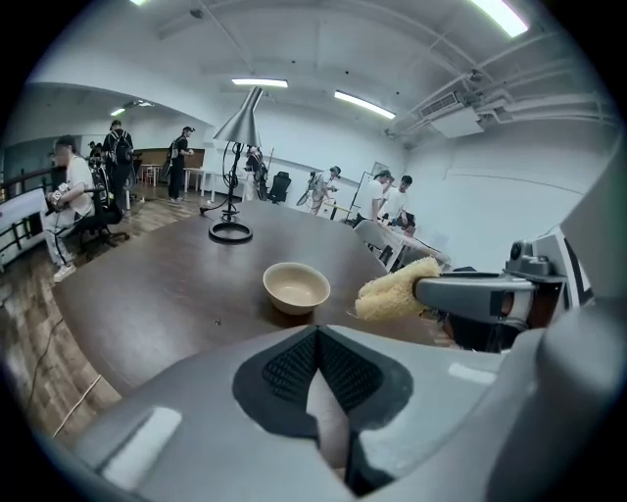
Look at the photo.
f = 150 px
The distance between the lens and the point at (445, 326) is 136.6cm.
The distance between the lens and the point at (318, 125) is 303.4cm.
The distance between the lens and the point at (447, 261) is 166.6cm.
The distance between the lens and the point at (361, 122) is 288.9cm.
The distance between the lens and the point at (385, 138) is 307.9cm.
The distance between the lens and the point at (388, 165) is 334.4cm.
